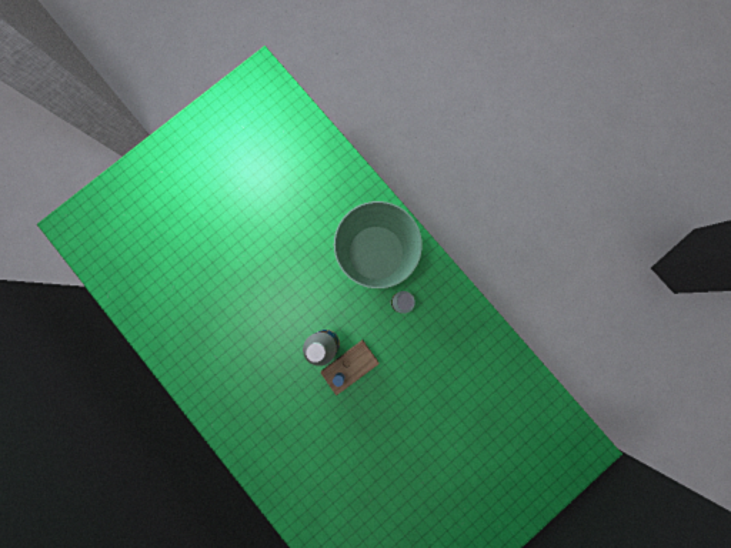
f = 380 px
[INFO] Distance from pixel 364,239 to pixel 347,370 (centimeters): 27.3 cm
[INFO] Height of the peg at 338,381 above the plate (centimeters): 3.8 cm
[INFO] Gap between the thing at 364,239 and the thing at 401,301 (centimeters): 2.4 cm
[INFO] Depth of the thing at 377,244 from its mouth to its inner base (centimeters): 10.9 cm
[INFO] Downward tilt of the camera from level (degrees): 85 deg
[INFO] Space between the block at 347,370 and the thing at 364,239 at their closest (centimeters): 11.5 cm
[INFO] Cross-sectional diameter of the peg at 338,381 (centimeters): 2.0 cm
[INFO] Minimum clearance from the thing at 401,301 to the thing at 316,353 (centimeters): 12.7 cm
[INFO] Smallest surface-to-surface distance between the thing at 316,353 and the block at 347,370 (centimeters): 1.0 cm
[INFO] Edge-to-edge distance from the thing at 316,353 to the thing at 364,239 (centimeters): 10.7 cm
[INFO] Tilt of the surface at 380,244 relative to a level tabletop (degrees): 0 deg
